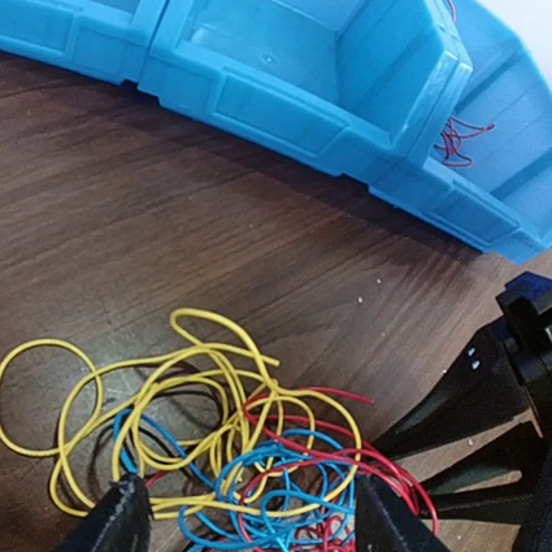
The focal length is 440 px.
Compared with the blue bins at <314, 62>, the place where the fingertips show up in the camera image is lower.
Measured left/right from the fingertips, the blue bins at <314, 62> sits 0.05 m to the right.
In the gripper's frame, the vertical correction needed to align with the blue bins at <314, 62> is 0.11 m up.
